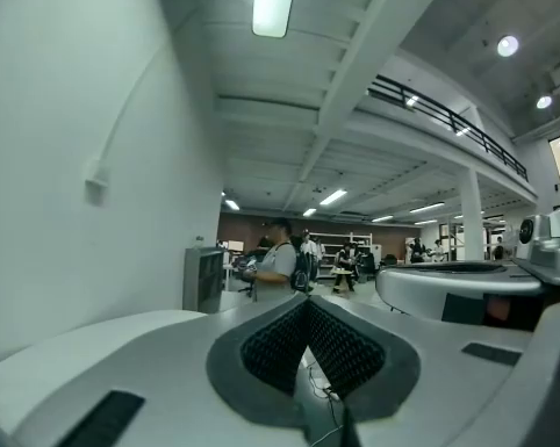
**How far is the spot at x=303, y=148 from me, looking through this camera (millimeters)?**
2483 mm

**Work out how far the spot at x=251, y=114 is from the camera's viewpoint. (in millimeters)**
1600 mm

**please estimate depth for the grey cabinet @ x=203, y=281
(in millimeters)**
1631 mm

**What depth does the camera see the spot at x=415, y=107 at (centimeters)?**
187.4 cm

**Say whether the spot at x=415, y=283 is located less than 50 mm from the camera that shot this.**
no

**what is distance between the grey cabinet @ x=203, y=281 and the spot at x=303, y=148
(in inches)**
86.4 in

